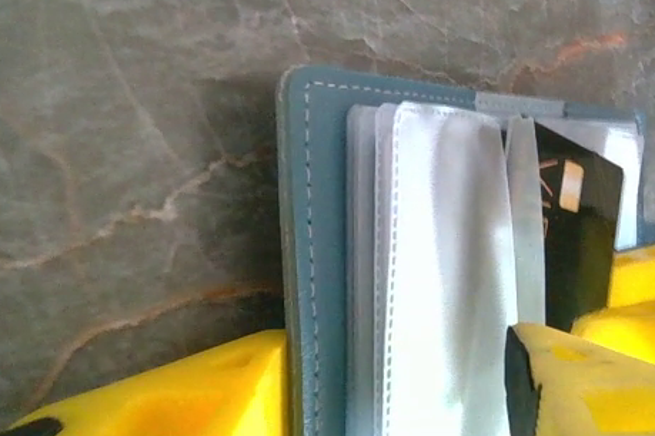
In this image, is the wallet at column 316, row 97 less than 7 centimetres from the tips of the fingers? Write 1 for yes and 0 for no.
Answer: 1
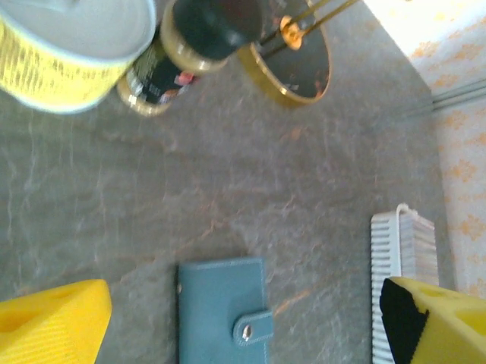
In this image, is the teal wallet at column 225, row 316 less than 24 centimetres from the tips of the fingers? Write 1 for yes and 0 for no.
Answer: 1
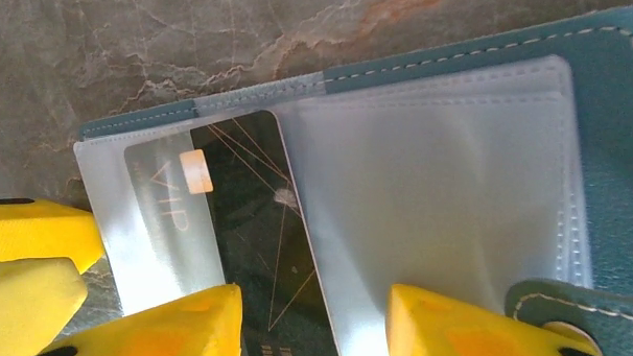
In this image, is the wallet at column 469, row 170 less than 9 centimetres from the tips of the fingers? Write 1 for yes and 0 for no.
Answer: 1
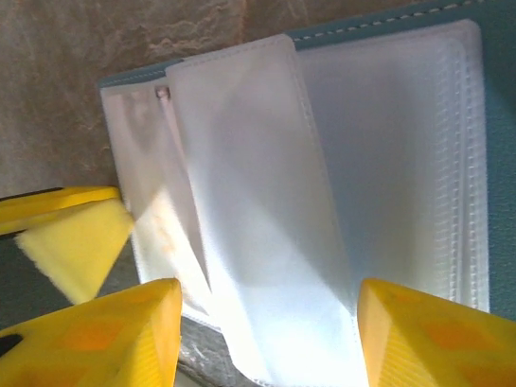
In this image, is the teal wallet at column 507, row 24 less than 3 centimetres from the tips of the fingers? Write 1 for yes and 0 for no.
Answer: 0
